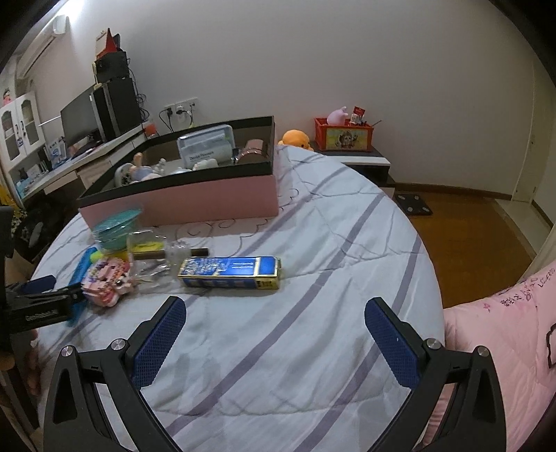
camera depth of the spot at pixel (135, 280) = 16.0 centimetres
the spot at pixel (414, 289) vs the spot at pixel (415, 112) farther = The spot at pixel (415, 112)
Euclidean the spot at pixel (414, 289)–the spot at pixel (160, 120) = 158.1 centimetres
depth of the spot at pixel (285, 316) = 13.4 centimetres
the spot at pixel (234, 228)/the spot at pixel (160, 120) closer to camera = The spot at pixel (234, 228)
camera depth of the spot at pixel (306, 145) = 106.1 centimetres
Euclidean distance the spot at pixel (285, 316) to the spot at pixel (135, 280) = 13.4 centimetres
